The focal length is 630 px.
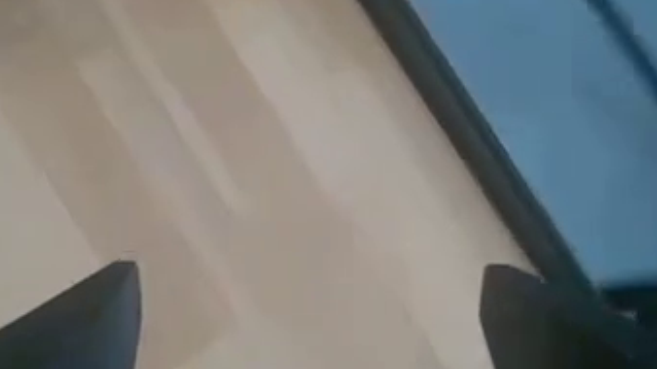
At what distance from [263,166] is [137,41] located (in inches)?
4.34

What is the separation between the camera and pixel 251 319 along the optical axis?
367 mm

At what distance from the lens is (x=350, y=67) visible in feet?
1.428

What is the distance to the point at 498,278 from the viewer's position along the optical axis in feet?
0.351

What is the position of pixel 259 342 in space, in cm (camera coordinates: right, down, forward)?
(-4.1, 9.3, 36.5)

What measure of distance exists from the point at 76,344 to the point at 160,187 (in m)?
0.299

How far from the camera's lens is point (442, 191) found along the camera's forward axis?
1.435 ft

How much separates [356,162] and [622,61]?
5.188 ft

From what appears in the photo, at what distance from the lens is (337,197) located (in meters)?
0.407

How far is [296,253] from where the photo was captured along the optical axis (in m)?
0.387

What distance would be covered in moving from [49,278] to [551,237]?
320mm

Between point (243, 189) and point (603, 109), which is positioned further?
point (603, 109)

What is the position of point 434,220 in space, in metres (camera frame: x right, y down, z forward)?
(0.069, 0.024, 0.430)

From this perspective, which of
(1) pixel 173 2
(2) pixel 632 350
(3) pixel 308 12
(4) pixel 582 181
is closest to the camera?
(2) pixel 632 350

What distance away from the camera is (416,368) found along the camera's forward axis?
0.398m

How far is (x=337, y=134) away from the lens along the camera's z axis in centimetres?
41.8

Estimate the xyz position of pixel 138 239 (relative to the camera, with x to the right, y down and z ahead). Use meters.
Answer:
(-0.110, 0.032, 0.353)

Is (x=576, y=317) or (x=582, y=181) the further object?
(x=582, y=181)

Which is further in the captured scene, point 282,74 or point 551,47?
point 551,47

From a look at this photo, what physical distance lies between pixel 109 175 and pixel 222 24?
12.6cm

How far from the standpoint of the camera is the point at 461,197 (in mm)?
442

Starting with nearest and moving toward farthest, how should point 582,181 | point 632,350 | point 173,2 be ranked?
point 632,350 < point 173,2 < point 582,181

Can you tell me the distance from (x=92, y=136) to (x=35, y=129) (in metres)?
0.032
